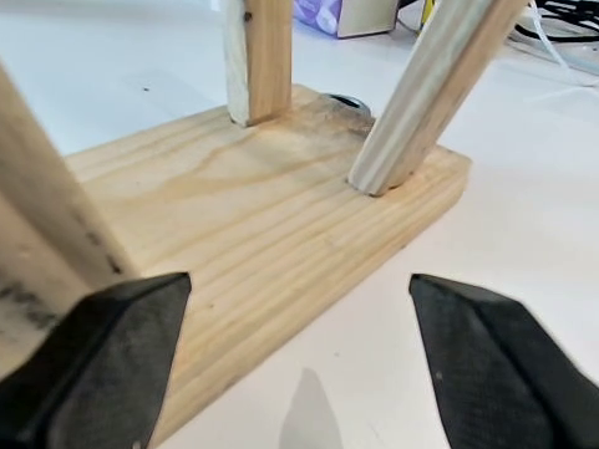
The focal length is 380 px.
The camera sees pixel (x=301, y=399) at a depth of 12.0 cm.
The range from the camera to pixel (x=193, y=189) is 18.1 cm.
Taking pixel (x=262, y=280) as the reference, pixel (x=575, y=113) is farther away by 19.8 cm.
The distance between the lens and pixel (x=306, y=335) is 14.1 cm.
